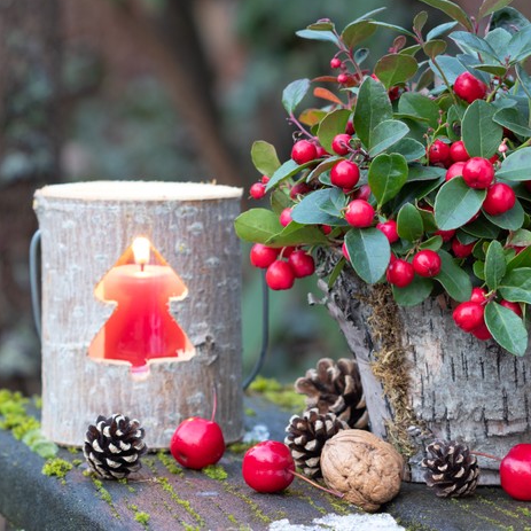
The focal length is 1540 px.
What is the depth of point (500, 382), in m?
0.683
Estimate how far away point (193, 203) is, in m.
0.754
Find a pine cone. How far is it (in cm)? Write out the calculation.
Location: (336, 391)
Endpoints: (309, 369), (367, 420)
Span in the image = √((367 - 309)² + (420 - 369)²) = 77 px
Actual span ≈ 3.8 cm
Depth = focal length · actual span / span in the image = 1540 · 3.8 / 77 = 76.0 cm
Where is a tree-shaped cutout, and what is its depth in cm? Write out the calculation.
Location: (141, 312)
Endpoints: (140, 379), (142, 236)
Span in the image = √((142 - 140)² + (379 - 236)²) = 143 px
Actual span ≈ 7.0 cm
Depth = focal length · actual span / span in the image = 1540 · 7.0 / 143 = 75.4 cm
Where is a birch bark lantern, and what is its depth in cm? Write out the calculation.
Location: (140, 305)
Endpoints: (138, 181), (151, 447)
Span in the image = √((151 - 138)² + (447 - 181)²) = 266 px
Actual span ≈ 13.1 cm
Depth = focal length · actual span / span in the image = 1540 · 13.1 / 266 = 75.8 cm
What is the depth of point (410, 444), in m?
0.700
